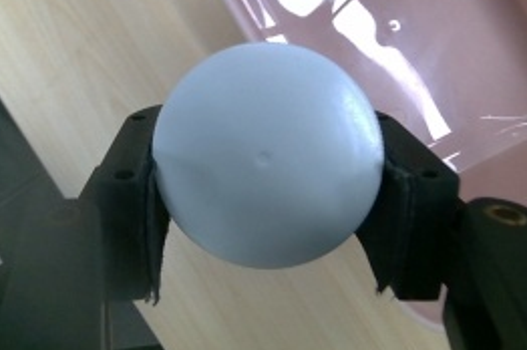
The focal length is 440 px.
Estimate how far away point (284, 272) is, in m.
0.303
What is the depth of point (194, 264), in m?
0.312
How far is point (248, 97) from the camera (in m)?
0.082
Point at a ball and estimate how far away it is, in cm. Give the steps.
Position in the image: (268, 139)
Edge pixels: (153, 154), (383, 154)
Apparent size = 383 - 153 = 230 px
Physical size ~ 4.3 cm
Distance = focal length * physical size / apparent size = 440 * 4.3 / 230 = 8.2 cm
